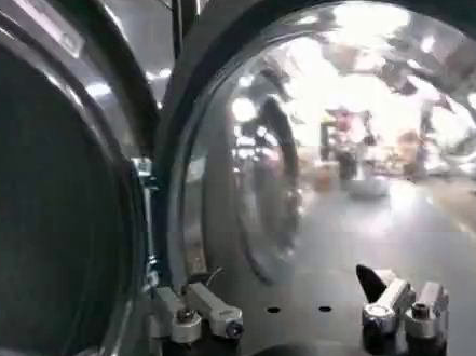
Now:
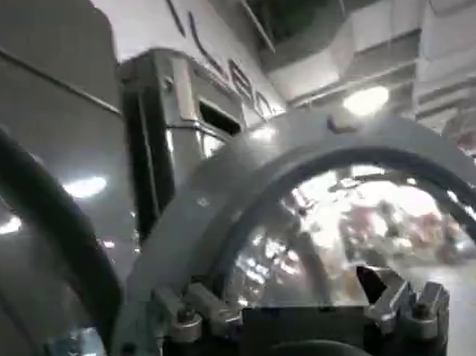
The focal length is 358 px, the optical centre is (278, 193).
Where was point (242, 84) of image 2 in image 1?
out of view
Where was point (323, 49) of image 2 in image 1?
out of view
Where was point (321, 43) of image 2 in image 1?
out of view
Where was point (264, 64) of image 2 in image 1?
out of view
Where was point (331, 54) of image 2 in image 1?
out of view
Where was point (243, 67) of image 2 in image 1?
out of view
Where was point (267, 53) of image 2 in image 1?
out of view
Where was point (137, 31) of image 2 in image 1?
out of view
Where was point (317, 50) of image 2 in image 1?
out of view
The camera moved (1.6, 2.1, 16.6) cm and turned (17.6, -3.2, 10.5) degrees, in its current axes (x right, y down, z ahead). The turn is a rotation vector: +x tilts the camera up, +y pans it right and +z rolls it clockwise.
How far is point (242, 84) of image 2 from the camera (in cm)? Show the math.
Same point in image 1: out of view, so can't triangulate
Depth ≈ 402.3 cm
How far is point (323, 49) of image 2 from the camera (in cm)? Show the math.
Same point in image 1: out of view, so can't triangulate
Depth ≈ 513.7 cm
